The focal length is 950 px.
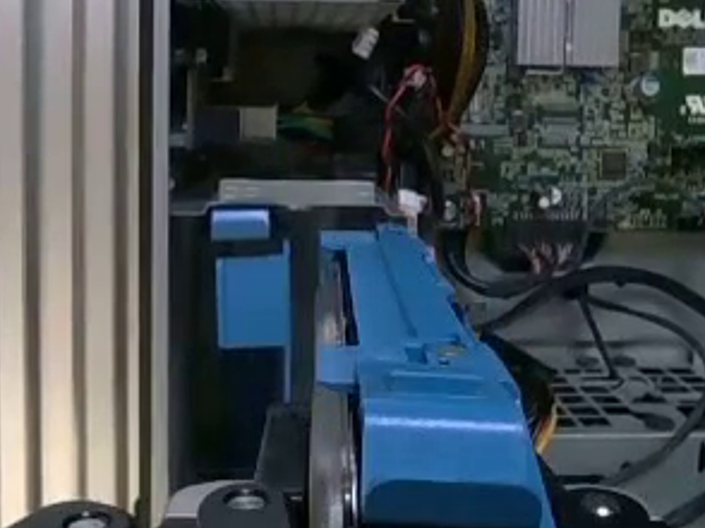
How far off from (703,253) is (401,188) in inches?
6.07

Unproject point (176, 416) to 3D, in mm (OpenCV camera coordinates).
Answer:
(-50, 43, 274)

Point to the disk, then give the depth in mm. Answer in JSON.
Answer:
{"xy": [329, 498], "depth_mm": 121}

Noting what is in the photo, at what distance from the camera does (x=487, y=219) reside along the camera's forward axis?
41.0cm

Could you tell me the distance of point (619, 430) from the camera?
0.36m

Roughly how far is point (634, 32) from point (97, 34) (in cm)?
23.2

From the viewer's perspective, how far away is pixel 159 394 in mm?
267

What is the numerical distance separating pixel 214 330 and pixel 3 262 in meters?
0.18

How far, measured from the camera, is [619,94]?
40.5 cm

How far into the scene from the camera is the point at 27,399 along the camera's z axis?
16.81 inches

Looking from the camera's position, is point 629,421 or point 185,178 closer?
point 185,178

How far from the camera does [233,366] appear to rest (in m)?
0.28

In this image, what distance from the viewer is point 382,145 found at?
355 mm

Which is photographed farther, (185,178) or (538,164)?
(538,164)

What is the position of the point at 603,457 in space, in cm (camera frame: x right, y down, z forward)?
(9.0, 6.9, 35.5)

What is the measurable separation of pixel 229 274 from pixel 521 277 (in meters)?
0.19

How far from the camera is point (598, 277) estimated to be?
413 mm

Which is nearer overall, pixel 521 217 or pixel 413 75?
pixel 413 75
